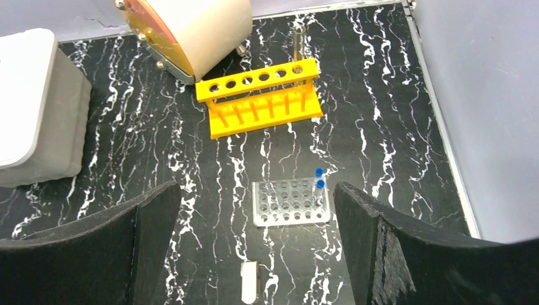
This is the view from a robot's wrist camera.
forward end effector travel left to the yellow rack at x=283, y=106 - 36.2 cm
L/R offset from the jaws to the yellow rack at x=283, y=106 - right 4.1 cm
